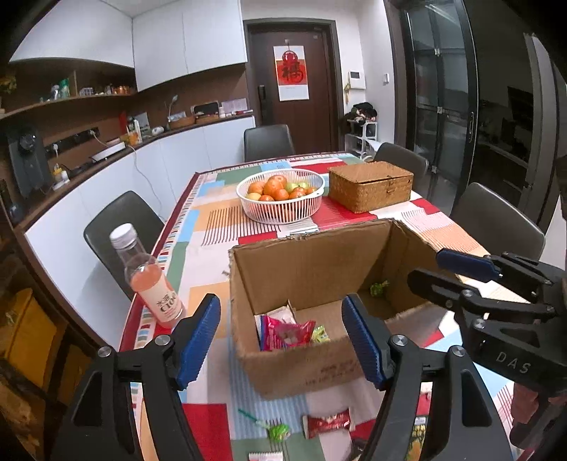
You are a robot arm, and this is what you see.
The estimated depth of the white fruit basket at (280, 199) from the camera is 0.55 meters.
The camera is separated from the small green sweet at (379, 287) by 0.32 meters.
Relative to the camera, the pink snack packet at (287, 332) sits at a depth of 0.27 meters.
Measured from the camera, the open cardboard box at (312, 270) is 0.30 meters away.
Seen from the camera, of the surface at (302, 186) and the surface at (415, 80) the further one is the surface at (415, 80).
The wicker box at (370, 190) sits 0.55 meters from the camera.
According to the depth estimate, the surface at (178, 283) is 0.43 meters from the camera.
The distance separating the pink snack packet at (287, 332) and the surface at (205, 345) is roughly 0.20 meters.
